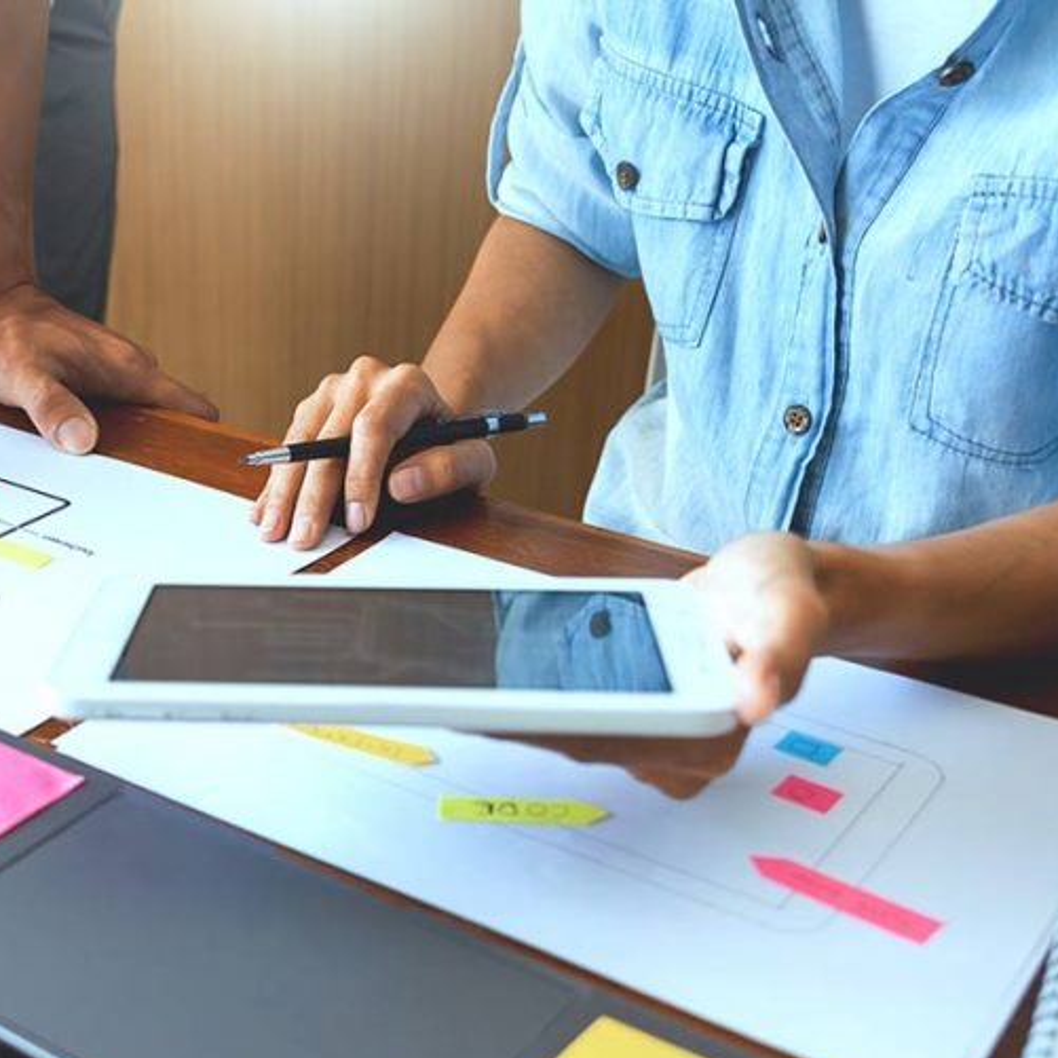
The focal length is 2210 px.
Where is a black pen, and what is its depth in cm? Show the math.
Position in the image: (408, 438)
Edge pixels: (241, 461), (550, 417)
Apparent size = sqrt((550 - 241)^2 + (461 - 417)^2) = 312 px
Actual size: about 10.7 cm
Depth = focal length * actual size / apparent size = 2210 * 10.7 / 312 = 75.8 cm
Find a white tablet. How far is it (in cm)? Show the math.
Position in the image: (402, 657)
Edge pixels: (64, 649), (727, 664)
Apparent size = sqrt((727 - 64)^2 + (664 - 649)^2) = 663 px
Actual size: about 17.0 cm
Depth = focal length * actual size / apparent size = 2210 * 17.0 / 663 = 56.7 cm
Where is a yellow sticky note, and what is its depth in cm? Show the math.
Position in the image: (518, 809)
Edge pixels: (438, 807), (609, 814)
Apparent size = sqrt((609 - 438)^2 + (814 - 807)^2) = 171 px
Actual size: about 4.6 cm
Depth = focal length * actual size / apparent size = 2210 * 4.6 / 171 = 59.5 cm
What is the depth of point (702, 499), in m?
0.866
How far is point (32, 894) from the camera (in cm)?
55.8
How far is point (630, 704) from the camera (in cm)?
53.7
